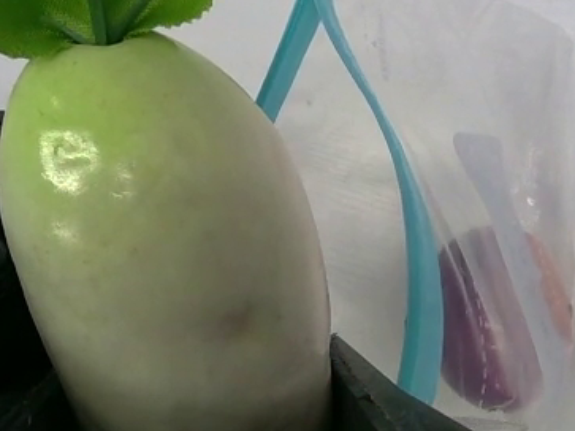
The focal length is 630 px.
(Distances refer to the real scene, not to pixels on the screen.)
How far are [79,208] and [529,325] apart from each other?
26.7cm

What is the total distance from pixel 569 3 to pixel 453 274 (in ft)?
0.452

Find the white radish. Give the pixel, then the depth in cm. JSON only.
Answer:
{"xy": [162, 286], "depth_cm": 9.3}

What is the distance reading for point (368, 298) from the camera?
342 mm

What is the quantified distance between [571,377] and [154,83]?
0.271 meters

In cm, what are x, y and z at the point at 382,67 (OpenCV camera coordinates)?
(5.0, -7.9, 35.2)

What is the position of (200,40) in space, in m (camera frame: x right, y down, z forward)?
(-0.056, -0.111, 0.407)

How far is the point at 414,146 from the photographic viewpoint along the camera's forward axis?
13.39 inches

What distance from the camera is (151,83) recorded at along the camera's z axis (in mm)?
94

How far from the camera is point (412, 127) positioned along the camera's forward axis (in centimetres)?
34.2

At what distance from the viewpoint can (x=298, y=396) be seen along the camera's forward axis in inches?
4.34

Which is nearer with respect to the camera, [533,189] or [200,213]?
[200,213]

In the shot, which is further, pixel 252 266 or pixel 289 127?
pixel 289 127

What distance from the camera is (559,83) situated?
313mm

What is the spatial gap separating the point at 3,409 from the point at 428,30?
303 mm

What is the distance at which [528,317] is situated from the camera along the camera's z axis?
12.11 inches

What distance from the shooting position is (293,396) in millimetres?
109

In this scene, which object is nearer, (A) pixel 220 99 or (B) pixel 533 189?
(A) pixel 220 99
